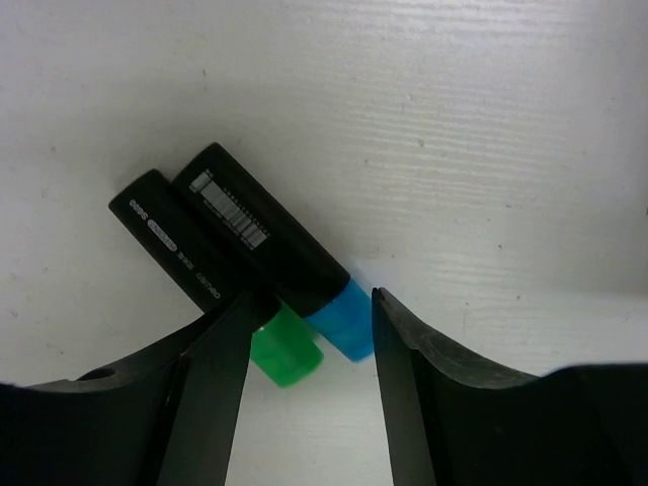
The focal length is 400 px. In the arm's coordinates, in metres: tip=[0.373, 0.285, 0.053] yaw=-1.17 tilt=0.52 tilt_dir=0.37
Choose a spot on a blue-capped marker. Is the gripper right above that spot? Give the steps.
Blue-capped marker: at (268, 238)
Where the gripper would land: (312, 289)
Offset right in the image ≈ -0.016 m
Offset up in the image ≈ 0.022 m
Image right, in the arm's axes = (cos(yaw), sin(yaw)) = (cos(-1.17), sin(-1.17)) = (0.390, -0.921)
Image up, in the arm's axes = (-sin(yaw), cos(yaw)) = (0.921, 0.390)
Move = offset right × image right + offset up × image up = -0.016 × (0.390, -0.921) + 0.022 × (0.921, 0.390) = (0.014, 0.023) m
New position = tip + move = (0.373, 0.285) + (0.014, 0.023) = (0.387, 0.308) m
Length of the move = √(0.014² + 0.023²) = 0.027 m
Lined up (within 0.02 m)? 0.027 ≥ 0.02, so no
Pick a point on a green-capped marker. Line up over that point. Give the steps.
Green-capped marker: at (177, 248)
Where the gripper would land: (312, 289)
Offset right in the image ≈ -0.050 m
Offset up in the image ≈ 0.018 m
Image right, in the arm's axes = (cos(yaw), sin(yaw)) = (cos(-1.17), sin(-1.17)) = (0.390, -0.921)
Image up, in the arm's axes = (-sin(yaw), cos(yaw)) = (0.921, 0.390)
Move = offset right × image right + offset up × image up = -0.050 × (0.390, -0.921) + 0.018 × (0.921, 0.390) = (-0.003, 0.053) m
New position = tip + move = (0.373, 0.285) + (-0.003, 0.053) = (0.370, 0.338) m
Length of the move = √((-0.003)² + 0.053²) = 0.053 m
Lined up before the move (within 0.02 m)? 0.053 ≥ 0.02, so no
